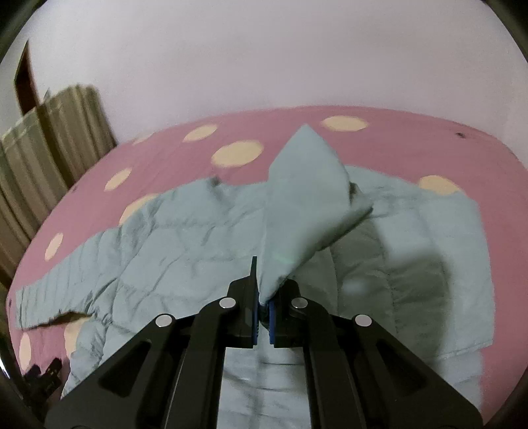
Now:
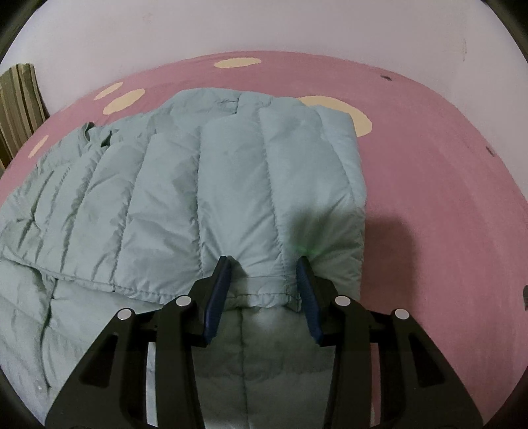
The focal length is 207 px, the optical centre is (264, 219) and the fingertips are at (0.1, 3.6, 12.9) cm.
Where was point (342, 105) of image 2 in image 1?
[453, 186]
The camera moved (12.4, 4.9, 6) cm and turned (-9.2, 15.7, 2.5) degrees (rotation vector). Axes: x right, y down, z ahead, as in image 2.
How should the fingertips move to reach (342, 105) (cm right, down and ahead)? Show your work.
In image 1: (453, 186)
Lens distortion: too large to triangulate
Depth ≈ 24.9 cm
Right of the camera ≈ 11.1 cm
Down from the camera ≈ -16.4 cm
From the fingertips = (right, down, depth) − fingertips = (11.1, -16.4, 24.9) − (0.1, 3.6, 12.9) = (11.0, -20.0, 12.0) cm
Between the fingers? no
